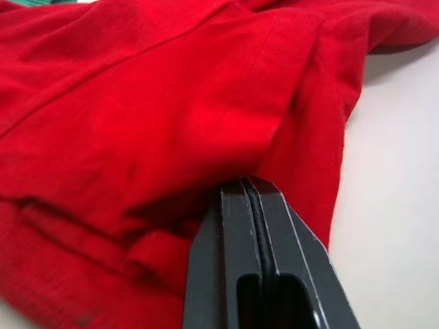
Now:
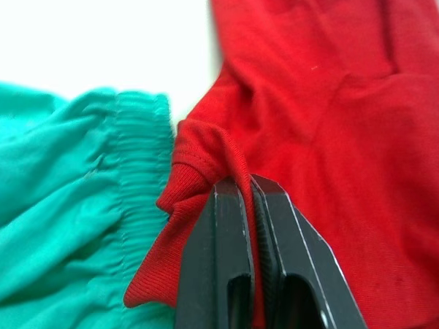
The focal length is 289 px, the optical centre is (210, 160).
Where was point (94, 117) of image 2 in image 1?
out of view
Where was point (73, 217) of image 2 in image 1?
out of view
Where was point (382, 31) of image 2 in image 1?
out of view
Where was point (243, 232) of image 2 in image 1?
on the gripper
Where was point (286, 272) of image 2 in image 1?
on the gripper
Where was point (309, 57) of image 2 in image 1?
out of view
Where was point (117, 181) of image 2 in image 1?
out of view
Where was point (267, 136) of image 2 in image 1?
out of view
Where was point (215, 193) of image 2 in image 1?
on the gripper
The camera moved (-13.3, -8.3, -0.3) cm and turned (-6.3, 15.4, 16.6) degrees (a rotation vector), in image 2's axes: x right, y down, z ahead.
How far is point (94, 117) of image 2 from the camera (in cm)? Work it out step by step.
Same point in image 1: out of view, so can't triangulate
Depth ≈ 11.6 cm
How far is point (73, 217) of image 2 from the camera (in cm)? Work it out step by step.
Same point in image 1: out of view, so can't triangulate
Depth ≈ 10.3 cm
